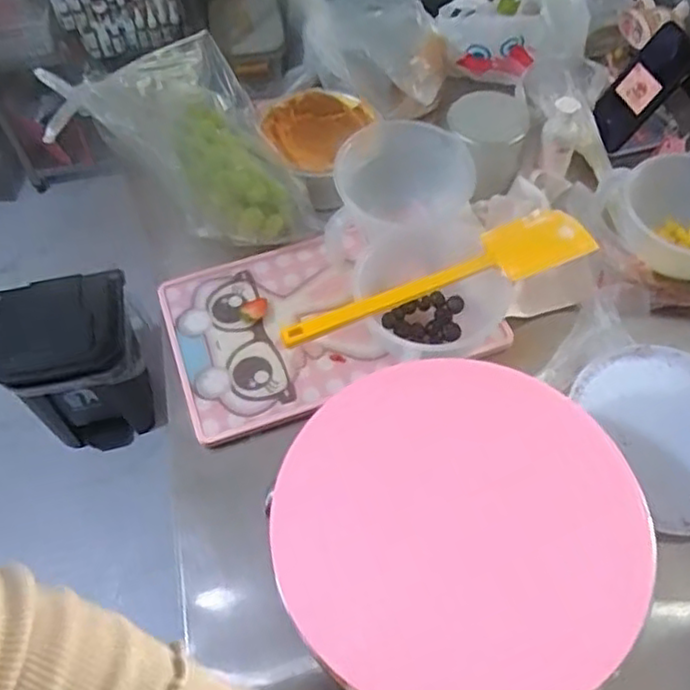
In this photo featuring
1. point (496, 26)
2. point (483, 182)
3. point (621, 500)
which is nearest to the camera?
point (621, 500)

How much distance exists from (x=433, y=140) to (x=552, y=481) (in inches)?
16.67

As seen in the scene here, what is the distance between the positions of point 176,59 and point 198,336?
0.35m

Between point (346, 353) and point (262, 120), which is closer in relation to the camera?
point (346, 353)

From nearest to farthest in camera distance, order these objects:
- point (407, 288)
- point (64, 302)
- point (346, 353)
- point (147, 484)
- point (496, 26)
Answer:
point (407, 288) → point (346, 353) → point (496, 26) → point (64, 302) → point (147, 484)

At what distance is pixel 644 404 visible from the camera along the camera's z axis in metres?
0.72

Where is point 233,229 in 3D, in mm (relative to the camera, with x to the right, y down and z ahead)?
(-132, -137, 819)

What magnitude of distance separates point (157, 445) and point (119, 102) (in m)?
0.87

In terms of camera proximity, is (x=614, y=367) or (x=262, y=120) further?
(x=262, y=120)

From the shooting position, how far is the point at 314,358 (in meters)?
0.75

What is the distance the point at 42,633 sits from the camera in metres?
0.38

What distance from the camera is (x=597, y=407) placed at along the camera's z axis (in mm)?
720

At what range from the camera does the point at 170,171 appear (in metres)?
0.85

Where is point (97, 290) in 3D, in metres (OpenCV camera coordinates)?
(-0.486, -0.107, 1.361)

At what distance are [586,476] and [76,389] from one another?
1002 millimetres

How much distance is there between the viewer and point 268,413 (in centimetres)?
72.0

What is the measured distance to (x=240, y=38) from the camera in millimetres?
1840

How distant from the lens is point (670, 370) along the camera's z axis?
0.74 metres

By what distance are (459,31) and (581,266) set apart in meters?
0.42

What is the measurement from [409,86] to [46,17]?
1.13m

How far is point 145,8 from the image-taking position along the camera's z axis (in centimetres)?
154.1

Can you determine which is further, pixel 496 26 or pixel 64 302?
pixel 64 302

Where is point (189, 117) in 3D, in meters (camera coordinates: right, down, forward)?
(-0.183, -0.267, 0.814)
